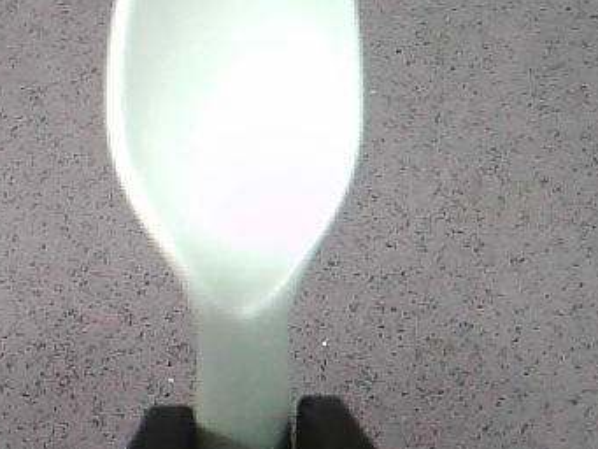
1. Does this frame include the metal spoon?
No
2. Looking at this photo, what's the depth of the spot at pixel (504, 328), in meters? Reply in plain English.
The image puts the spot at pixel (504, 328) at a depth of 0.428 m.
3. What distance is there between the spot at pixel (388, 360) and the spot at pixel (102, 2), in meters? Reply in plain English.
The segment joining the spot at pixel (388, 360) and the spot at pixel (102, 2) has a length of 0.254 m.
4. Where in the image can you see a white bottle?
The camera can't see the white bottle from here.
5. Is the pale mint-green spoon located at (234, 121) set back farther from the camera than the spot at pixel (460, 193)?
No
